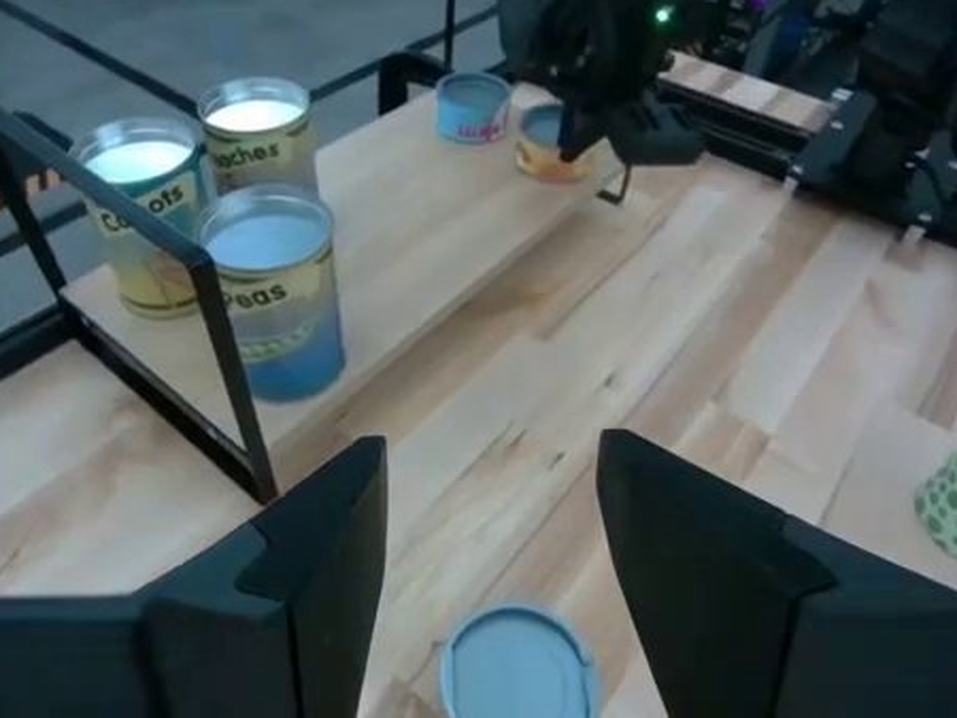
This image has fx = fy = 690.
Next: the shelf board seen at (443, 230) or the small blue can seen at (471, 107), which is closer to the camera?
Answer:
The shelf board is nearer.
